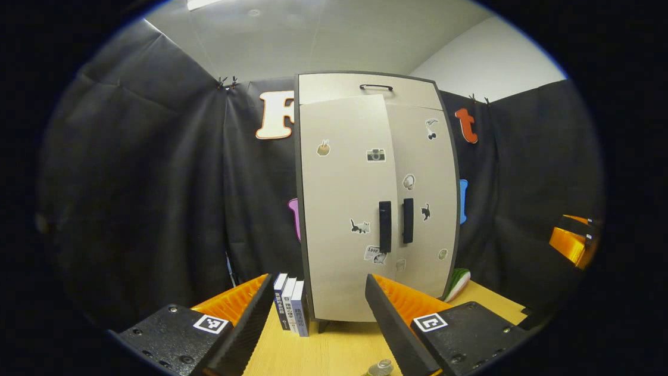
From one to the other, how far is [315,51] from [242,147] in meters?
1.73

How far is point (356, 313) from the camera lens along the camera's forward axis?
477 mm

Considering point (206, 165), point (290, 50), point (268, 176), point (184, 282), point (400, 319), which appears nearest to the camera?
point (400, 319)

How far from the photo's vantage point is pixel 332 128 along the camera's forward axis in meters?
0.48

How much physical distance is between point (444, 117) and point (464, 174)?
0.57m

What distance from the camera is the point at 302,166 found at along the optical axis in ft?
1.62

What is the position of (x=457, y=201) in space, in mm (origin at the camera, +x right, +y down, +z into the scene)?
(404, 46, 525)

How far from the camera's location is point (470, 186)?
0.93 metres

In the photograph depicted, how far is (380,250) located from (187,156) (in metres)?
0.74

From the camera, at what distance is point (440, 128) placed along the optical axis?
0.53 m

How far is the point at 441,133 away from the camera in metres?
0.53

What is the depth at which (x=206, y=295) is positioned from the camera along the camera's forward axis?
0.50 m

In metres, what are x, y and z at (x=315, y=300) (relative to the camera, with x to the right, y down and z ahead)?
(-0.048, 0.383, 0.481)

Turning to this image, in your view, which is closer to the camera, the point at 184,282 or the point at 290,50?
the point at 184,282

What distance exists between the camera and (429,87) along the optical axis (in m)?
0.56

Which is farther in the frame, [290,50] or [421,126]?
[290,50]

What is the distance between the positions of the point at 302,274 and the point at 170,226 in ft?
2.08

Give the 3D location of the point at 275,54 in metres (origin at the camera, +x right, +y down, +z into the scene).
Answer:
(-0.600, -1.701, 1.548)

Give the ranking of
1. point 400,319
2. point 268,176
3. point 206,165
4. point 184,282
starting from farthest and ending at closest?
point 268,176 > point 206,165 > point 184,282 > point 400,319

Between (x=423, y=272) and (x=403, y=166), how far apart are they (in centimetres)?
38.3

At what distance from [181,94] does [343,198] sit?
0.75 m

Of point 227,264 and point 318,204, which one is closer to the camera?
point 318,204

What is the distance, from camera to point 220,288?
596 mm
